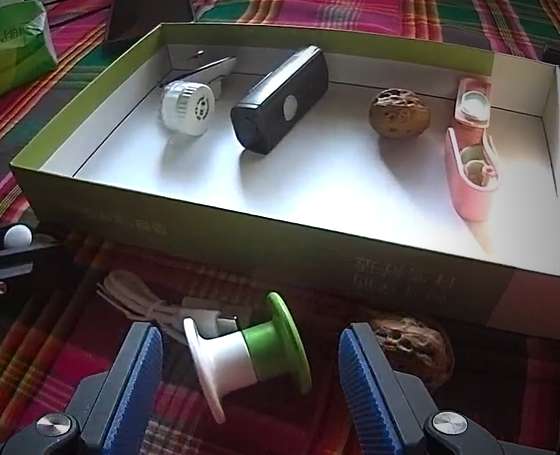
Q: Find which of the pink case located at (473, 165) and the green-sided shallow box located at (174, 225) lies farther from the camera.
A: pink case
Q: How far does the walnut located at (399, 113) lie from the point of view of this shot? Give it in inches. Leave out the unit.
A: 8
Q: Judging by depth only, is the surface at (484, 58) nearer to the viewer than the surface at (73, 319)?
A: no
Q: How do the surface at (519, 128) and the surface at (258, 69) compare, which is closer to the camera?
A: surface at (519, 128)
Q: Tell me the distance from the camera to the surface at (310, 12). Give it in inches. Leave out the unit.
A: 13
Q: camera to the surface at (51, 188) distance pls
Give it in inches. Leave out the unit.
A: 7
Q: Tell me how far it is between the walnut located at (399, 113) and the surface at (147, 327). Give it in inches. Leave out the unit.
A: 6
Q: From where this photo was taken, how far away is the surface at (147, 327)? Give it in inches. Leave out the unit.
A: 4
